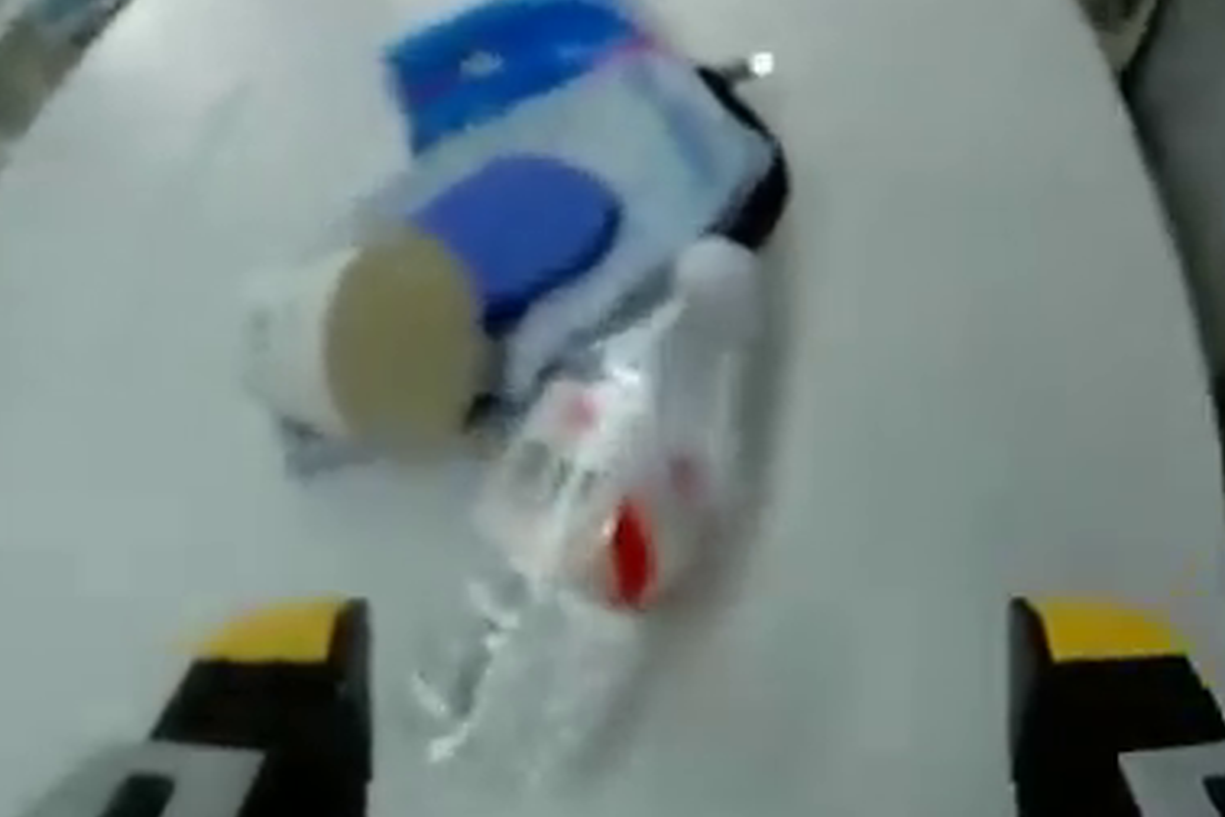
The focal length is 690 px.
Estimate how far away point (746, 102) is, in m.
0.313
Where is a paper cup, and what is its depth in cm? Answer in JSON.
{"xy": [367, 338], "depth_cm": 18.4}
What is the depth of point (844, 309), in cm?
24.4
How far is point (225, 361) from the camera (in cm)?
28.5
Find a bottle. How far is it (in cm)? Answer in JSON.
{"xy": [610, 484], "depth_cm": 16.7}
